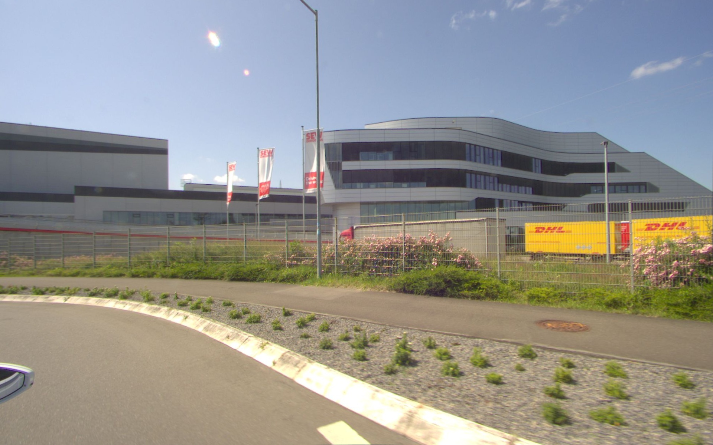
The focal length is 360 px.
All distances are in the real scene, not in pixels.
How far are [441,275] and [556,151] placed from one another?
257ft

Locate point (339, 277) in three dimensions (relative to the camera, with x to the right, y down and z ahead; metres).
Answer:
(-0.52, 1.39, 10.99)

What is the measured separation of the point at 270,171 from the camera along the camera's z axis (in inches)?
1168

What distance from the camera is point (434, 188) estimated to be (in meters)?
55.0

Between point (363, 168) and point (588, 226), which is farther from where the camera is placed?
point (363, 168)

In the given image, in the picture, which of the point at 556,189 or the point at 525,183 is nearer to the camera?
the point at 525,183

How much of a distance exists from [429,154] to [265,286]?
158 ft

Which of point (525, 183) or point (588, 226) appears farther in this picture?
point (525, 183)

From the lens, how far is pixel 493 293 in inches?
315

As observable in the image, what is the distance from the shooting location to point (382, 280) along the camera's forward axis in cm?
1028

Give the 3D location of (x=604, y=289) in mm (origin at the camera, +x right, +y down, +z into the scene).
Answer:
(5063, 1181, 7467)

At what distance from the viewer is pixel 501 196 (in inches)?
2422

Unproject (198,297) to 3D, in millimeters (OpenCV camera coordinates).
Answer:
(-3620, 1504, 8343)

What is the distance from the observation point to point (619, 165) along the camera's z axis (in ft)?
243

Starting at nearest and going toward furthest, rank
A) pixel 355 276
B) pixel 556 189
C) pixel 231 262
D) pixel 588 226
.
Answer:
pixel 355 276 < pixel 231 262 < pixel 588 226 < pixel 556 189

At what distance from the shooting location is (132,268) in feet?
53.1

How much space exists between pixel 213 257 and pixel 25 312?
22.9 feet

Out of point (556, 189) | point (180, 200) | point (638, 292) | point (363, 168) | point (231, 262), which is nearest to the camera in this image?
point (638, 292)

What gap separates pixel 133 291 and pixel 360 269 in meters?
6.84

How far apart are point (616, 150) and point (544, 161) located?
18.4 m

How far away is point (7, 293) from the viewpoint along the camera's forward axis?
11.5m

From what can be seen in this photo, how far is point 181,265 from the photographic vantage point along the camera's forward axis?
47.4ft

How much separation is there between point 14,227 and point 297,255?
46.8 meters
